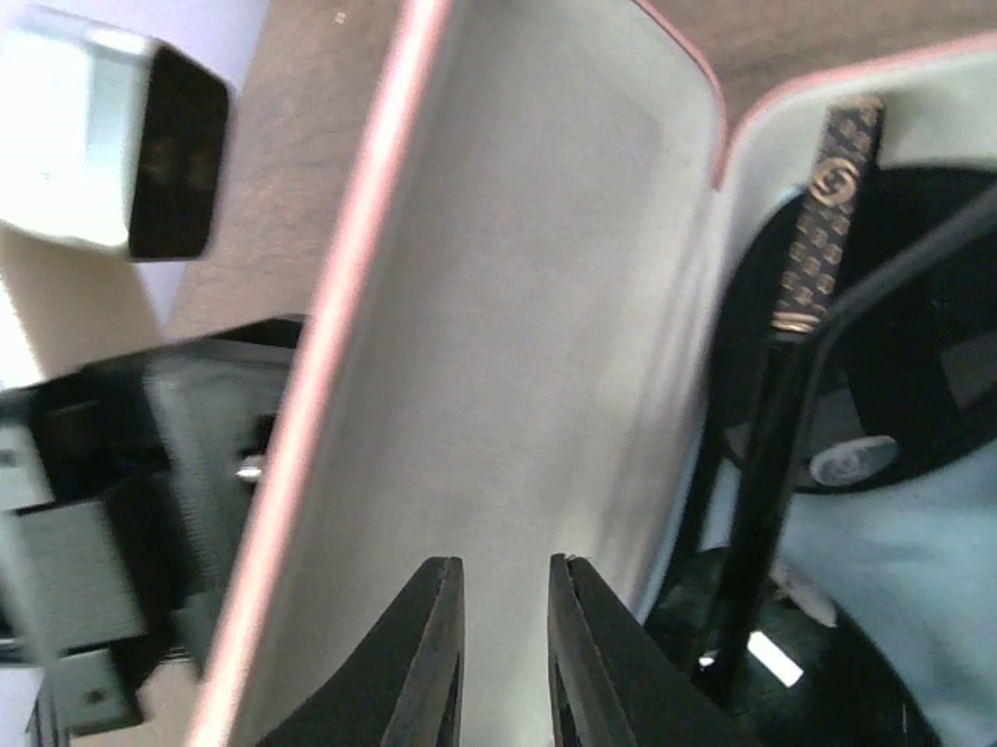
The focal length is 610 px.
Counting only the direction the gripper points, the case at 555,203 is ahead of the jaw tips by 4.7 centimetres.
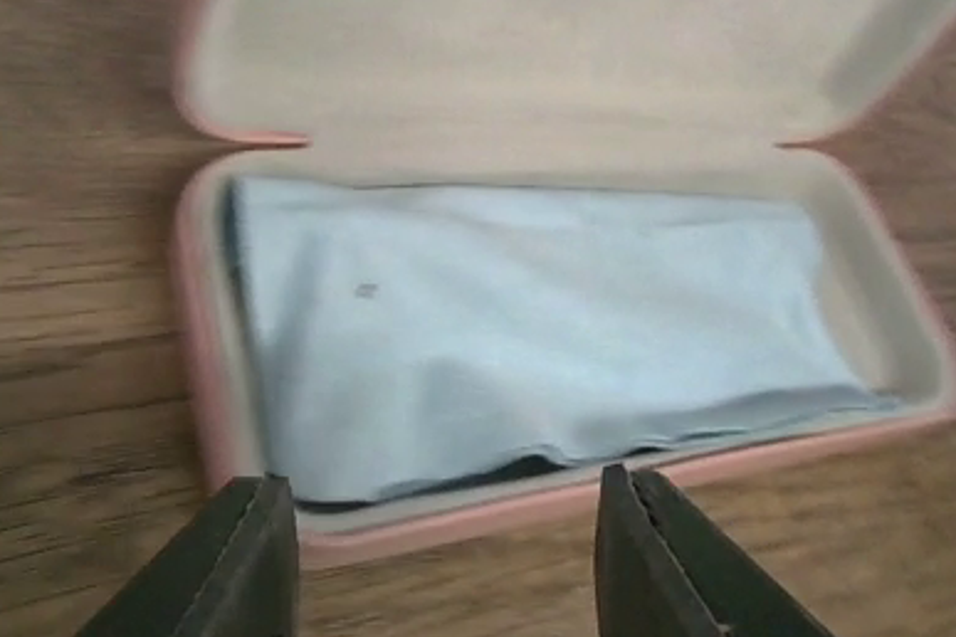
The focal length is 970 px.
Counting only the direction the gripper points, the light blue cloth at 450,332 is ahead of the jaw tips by 7.1 centimetres.
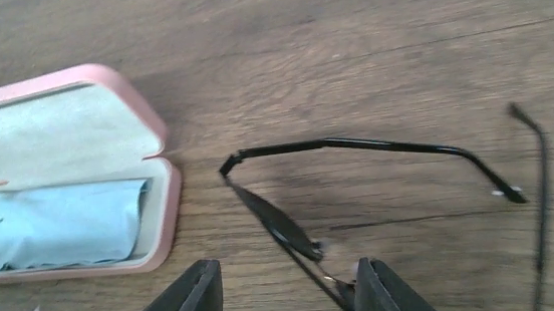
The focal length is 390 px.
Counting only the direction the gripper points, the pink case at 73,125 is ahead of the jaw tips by 15.4 centimetres.
